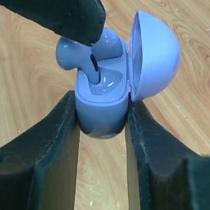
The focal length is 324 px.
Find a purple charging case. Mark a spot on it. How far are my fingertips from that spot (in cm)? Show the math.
Where the fingertips would meet: at (104, 100), depth ≈ 14.9 cm
Purple charging case: at (102, 97), depth ≈ 11.5 cm
Ahead = object depth − fingertip depth = 11.5 − 14.9 = -3.4 cm
Right of the fingertips ≈ 0.1 cm
Down from the fingertips ≈ -0.5 cm
Distance = √(ahead² + right² + down²) = √((-3.4)² + 0.1² + (-0.5)²) = 3.4 cm
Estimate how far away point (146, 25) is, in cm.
12.3
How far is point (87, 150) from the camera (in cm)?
33.9
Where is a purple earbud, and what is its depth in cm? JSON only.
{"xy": [75, 54], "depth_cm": 11.8}
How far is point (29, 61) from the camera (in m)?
0.436
